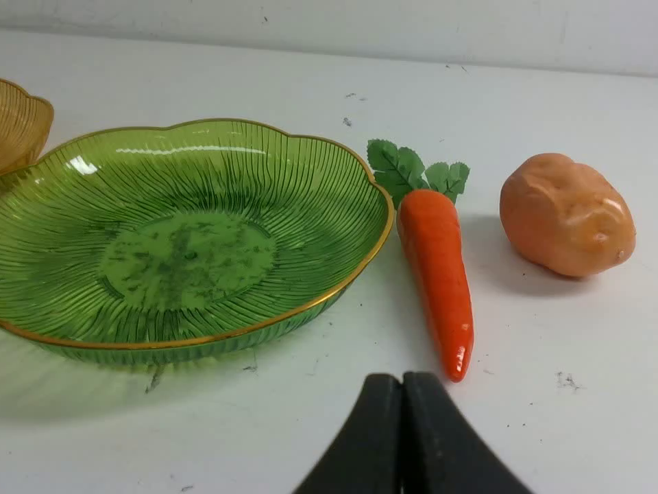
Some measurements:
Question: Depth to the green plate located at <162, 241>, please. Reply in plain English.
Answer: The depth at the green plate located at <162, 241> is 41.7 cm.

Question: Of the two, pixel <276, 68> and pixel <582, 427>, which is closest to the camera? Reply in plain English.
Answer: Of pixel <276, 68> and pixel <582, 427>, the camera is closer to pixel <582, 427>.

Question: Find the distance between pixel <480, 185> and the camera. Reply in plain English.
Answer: In this image, the depth of pixel <480, 185> is roughly 48.5 cm.

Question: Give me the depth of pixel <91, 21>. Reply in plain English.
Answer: Pixel <91, 21> has a depth from the camera of 78.9 cm.

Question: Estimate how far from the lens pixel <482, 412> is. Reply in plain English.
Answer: The distance from the camera to pixel <482, 412> is 29.5 cm.

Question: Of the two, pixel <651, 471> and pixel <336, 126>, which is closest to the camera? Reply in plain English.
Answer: Checking pixel <651, 471> against pixel <336, 126>, the one with less depth is pixel <651, 471>.

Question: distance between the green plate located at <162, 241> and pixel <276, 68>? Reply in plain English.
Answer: The segment joining the green plate located at <162, 241> and pixel <276, 68> has a length of 34.8 cm.

